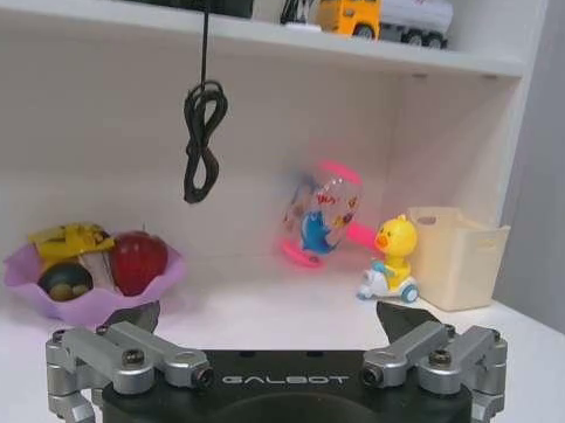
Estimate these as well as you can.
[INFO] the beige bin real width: 122mm
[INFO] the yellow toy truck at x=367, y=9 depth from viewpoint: 613mm
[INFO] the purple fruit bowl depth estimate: 495mm
